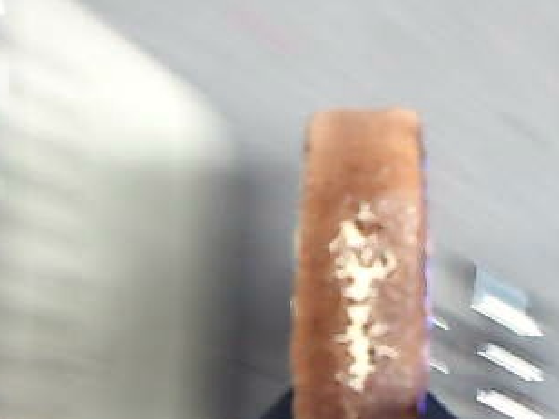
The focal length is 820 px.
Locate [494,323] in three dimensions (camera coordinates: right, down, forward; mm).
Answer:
(92, 49, 346)

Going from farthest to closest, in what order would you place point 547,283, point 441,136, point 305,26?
point 305,26 > point 441,136 > point 547,283

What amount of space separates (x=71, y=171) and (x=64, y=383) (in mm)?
71

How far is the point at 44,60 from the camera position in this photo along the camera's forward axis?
0.910 feet

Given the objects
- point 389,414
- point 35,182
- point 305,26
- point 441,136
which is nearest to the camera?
point 389,414

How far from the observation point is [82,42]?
0.989 feet

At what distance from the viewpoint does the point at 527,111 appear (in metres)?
0.357

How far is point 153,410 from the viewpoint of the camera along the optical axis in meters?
0.341

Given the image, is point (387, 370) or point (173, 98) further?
point (173, 98)

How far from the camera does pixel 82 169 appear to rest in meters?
0.294

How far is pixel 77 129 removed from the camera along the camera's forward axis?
29.2 cm

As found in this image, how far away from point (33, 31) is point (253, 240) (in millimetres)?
152

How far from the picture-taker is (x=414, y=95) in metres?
0.376

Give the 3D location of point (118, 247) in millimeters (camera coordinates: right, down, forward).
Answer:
(-60, 14, 315)

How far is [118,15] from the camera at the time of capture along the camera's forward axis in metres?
0.433

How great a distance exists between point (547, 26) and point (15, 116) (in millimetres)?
228

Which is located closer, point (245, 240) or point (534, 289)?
point (534, 289)

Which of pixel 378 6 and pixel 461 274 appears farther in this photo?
pixel 378 6

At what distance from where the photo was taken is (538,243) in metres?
0.346

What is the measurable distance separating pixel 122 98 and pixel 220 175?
8.6 centimetres

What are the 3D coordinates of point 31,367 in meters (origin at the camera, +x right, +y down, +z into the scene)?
(-0.077, 0.050, 0.266)

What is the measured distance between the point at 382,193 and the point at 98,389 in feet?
0.741

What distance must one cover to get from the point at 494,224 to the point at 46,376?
0.633 feet
